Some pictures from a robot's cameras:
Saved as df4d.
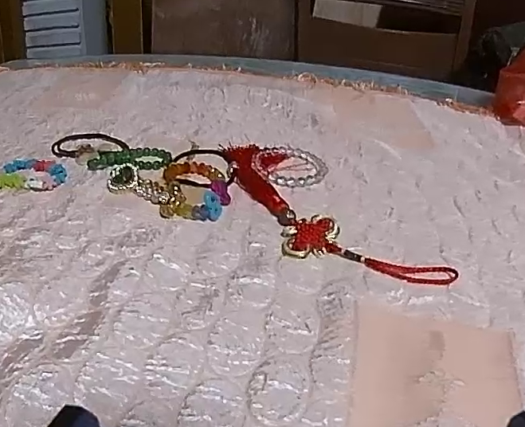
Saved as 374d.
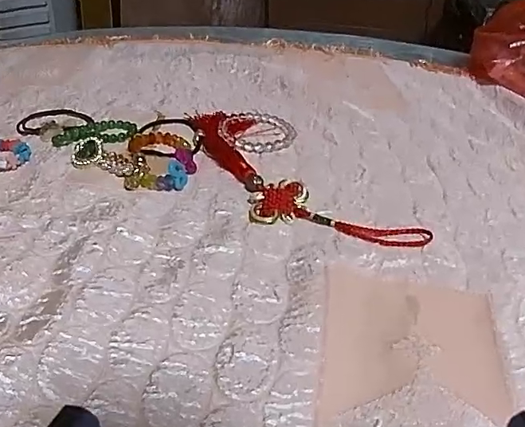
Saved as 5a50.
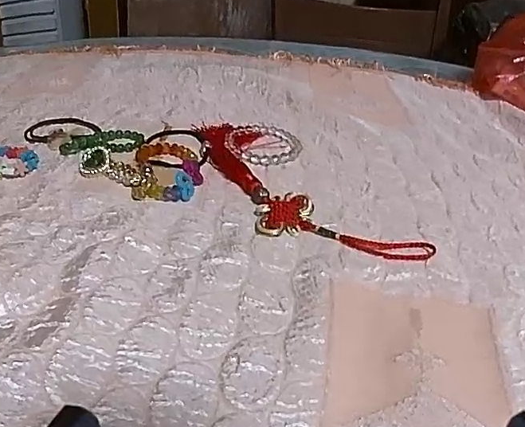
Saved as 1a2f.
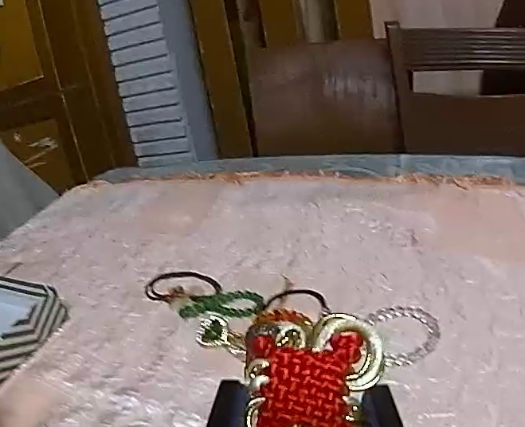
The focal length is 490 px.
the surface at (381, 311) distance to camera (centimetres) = 37.1
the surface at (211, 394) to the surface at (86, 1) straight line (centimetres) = 118.9
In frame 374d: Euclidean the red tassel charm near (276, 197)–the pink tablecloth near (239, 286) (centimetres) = 8.6
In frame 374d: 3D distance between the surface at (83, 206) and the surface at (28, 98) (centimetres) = 24.0
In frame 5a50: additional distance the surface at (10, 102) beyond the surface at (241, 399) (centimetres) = 29.4
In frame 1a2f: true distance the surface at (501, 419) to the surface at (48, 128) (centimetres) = 134.4
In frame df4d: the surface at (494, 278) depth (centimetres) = 30.1
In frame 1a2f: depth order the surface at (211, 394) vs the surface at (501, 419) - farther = surface at (211, 394)
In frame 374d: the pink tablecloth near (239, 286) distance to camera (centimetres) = 26.1
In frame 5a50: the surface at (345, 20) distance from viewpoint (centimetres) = 94.7
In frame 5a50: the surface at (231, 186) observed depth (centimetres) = 35.9
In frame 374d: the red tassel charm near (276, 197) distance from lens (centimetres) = 32.8
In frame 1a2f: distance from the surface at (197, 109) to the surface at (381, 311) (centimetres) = 106.7
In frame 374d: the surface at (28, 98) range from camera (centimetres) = 48.1
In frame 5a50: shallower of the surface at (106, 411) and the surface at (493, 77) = surface at (106, 411)
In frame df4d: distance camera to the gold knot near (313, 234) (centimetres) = 33.5
